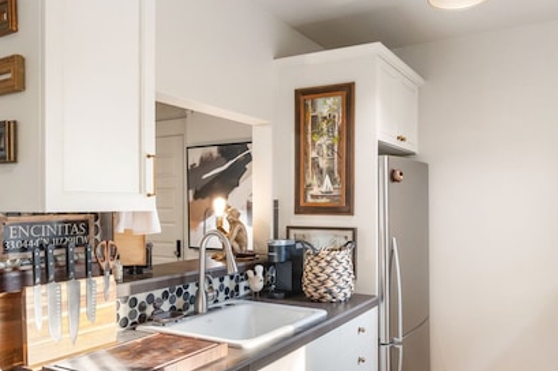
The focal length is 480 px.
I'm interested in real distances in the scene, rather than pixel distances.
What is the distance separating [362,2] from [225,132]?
6.08 feet

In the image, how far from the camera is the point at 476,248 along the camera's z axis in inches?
118

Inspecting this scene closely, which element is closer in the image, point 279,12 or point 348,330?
point 348,330

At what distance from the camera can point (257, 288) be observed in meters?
2.42

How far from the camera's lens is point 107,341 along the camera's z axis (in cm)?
167

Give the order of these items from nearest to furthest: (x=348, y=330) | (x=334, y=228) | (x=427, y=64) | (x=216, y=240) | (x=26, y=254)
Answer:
(x=26, y=254)
(x=348, y=330)
(x=334, y=228)
(x=427, y=64)
(x=216, y=240)

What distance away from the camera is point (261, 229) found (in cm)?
287

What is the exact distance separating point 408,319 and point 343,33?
1.84 m

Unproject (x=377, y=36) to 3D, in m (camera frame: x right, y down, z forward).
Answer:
(0.65, -0.97, 3.14)

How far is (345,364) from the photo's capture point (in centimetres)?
217

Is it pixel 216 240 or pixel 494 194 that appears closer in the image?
pixel 494 194

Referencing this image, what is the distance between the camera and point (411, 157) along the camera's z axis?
3283mm

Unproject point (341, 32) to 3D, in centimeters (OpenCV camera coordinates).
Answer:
(41, -98, 311)

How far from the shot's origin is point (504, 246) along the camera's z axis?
292 centimetres

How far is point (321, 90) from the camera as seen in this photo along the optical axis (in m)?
2.75

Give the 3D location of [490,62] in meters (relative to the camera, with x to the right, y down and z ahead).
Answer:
(1.36, -0.79, 3.02)

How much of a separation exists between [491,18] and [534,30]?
317 mm

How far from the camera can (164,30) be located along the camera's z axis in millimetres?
2177

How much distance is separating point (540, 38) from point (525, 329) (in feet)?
5.91

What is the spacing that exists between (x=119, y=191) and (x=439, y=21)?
2.22 m

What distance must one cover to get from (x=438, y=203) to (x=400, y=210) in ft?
1.98

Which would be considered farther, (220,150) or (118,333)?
(220,150)

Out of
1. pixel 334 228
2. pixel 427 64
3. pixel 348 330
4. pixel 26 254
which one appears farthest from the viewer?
pixel 427 64
